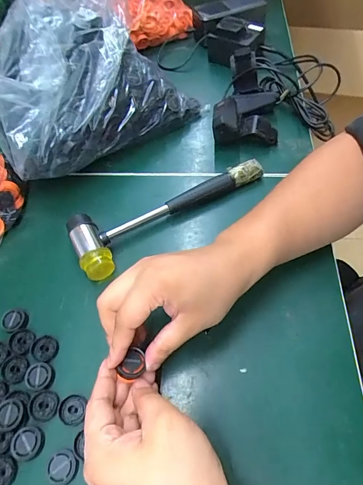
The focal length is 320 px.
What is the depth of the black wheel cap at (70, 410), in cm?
29.4
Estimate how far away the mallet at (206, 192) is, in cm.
40.4
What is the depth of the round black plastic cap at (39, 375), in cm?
30.8
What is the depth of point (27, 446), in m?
0.28
